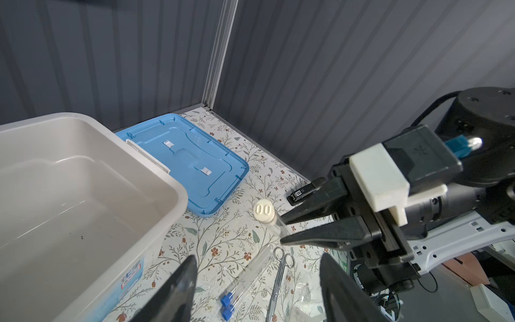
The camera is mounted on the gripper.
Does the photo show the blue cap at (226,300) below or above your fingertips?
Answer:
below
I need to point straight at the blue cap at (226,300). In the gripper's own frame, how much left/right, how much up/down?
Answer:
left 0.05 meters / down 0.27 meters
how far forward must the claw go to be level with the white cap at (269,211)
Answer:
0.04 meters
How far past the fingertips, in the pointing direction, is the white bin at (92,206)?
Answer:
0.22 meters
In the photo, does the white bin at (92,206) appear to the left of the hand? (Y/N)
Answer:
Y
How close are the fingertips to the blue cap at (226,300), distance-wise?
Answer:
0.30 meters
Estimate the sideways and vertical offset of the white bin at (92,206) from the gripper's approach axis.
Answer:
left 0.32 meters / down 0.14 meters
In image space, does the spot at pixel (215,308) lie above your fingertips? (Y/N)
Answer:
N
